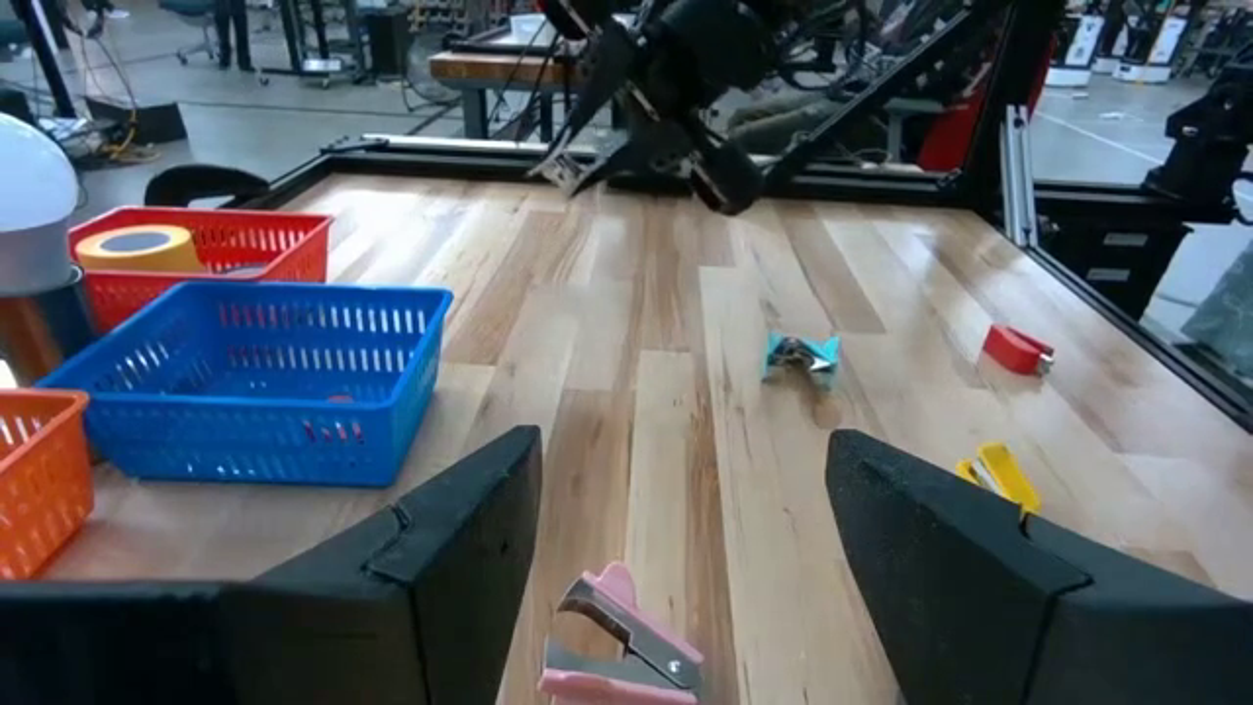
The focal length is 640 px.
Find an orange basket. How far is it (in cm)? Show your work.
Pixel: (46, 467)
Endpoints: (46, 390), (46, 561)
Apparent size = 561 - 390 = 171 px
Actual size: about 6.9 cm
Depth = focal length * actual size / apparent size = 640 * 6.9 / 171 = 25.8 cm
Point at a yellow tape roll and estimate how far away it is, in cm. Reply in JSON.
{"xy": [145, 247], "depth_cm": 40.3}
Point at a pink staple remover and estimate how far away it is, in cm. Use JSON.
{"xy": [654, 676], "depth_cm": 22.0}
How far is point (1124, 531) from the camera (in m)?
0.304
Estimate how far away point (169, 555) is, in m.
0.268
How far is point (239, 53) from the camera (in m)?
3.852
